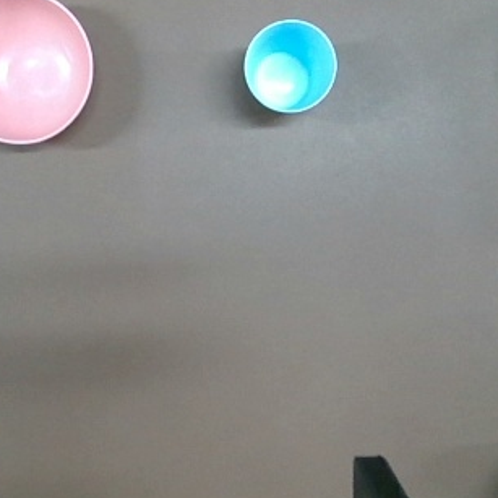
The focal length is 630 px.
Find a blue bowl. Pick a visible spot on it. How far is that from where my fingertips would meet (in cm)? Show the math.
Where the fingertips would meet: pixel (171, 466), depth ≈ 16.4 cm
Blue bowl: pixel (291, 57), depth ≈ 58.8 cm
Forward = object depth - fingertip depth = 58.8 - 16.4 = 42.4 cm
Right of the fingertips ≈ 8.4 cm
Down from the fingertips ≈ -22.9 cm
Distance = √(forward² + right² + down²) = √(42.4² + 8.4² + (-22.9)²) = 48.9 cm
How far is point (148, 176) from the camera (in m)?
0.612
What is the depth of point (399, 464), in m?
0.634
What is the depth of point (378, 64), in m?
0.598
